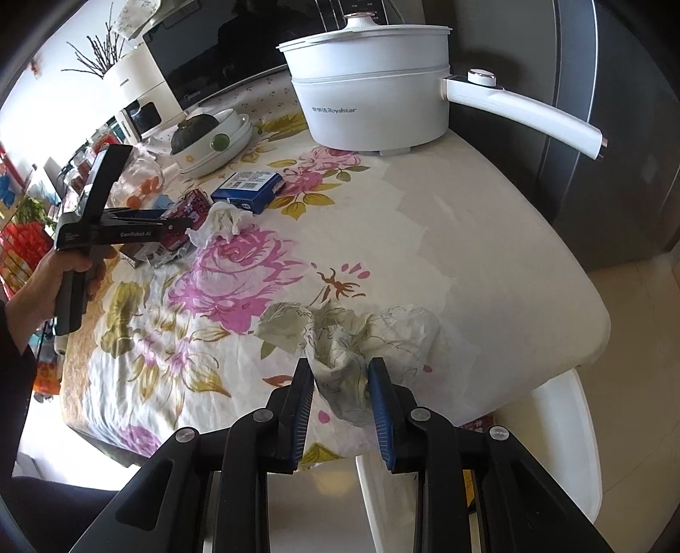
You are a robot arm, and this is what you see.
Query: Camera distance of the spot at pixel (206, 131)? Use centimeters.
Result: ~35.2 cm
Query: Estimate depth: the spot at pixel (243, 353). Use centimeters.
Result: ~20.2 cm
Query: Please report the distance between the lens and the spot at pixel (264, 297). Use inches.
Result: ~8.9 in
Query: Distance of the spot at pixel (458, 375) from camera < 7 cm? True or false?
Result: false
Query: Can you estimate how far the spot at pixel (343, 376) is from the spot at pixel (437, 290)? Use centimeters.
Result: ~11.7 cm
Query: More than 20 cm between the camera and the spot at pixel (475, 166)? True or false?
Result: true
